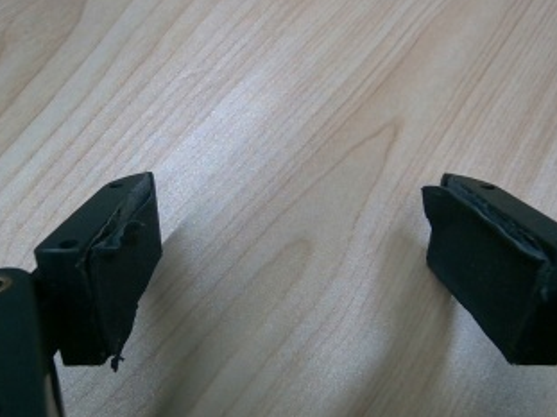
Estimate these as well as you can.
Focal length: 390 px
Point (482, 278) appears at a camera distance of 3.0 inches.
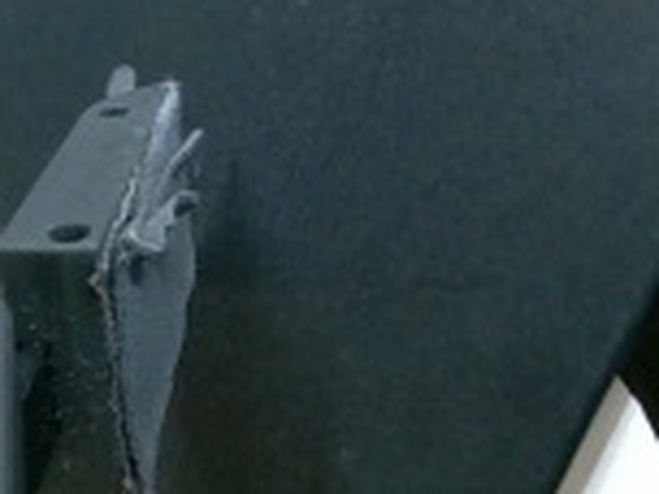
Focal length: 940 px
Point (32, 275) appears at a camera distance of 3.0 inches.
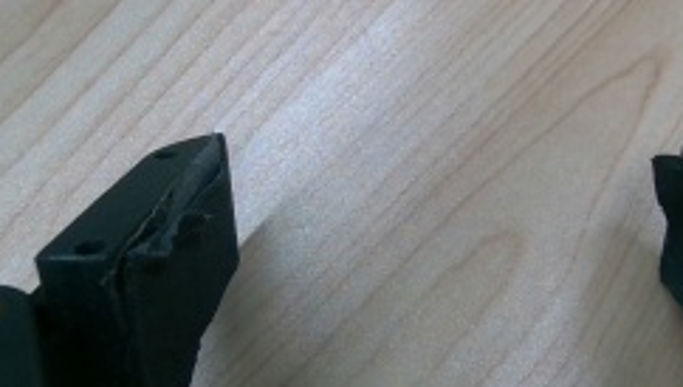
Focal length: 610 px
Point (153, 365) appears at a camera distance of 2.6 inches.
